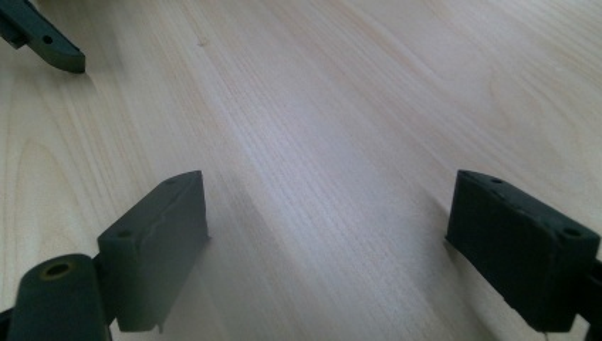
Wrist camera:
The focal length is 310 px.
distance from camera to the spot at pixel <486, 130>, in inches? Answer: 4.7 inches.
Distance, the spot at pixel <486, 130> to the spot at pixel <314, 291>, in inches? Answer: 3.6 inches.
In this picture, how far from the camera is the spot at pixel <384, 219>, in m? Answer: 0.104 meters.
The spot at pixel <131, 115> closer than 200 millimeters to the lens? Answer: Yes.
